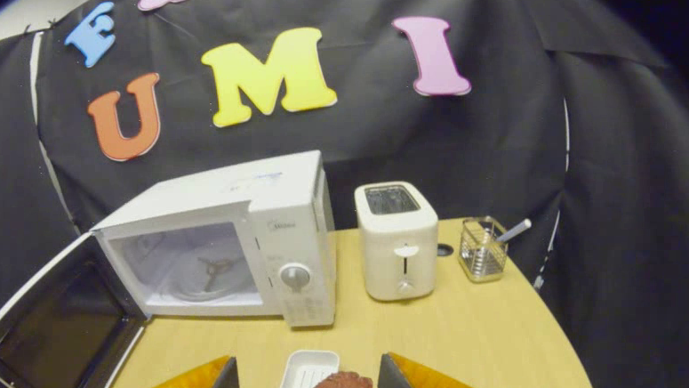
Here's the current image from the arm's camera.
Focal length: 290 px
ok so the spot at <484, 223> and the spot at <185, 158>, which one is further away from the camera in this shot
the spot at <185, 158>
Camera distance of the spot at <160, 213>?
about 371 millimeters
What's farther from the viewpoint: the spot at <508, 292> or the spot at <188, 214>?
the spot at <508, 292>
What's the z-distance of the spot at <522, 276> from the camera?
about 479 millimeters
Could you tell me how far apart the spot at <522, 276> and the spot at <160, 213> really are?
about 682 millimeters
Distance of the spot at <160, 302> from camera < 200 millimeters? True or false?
false
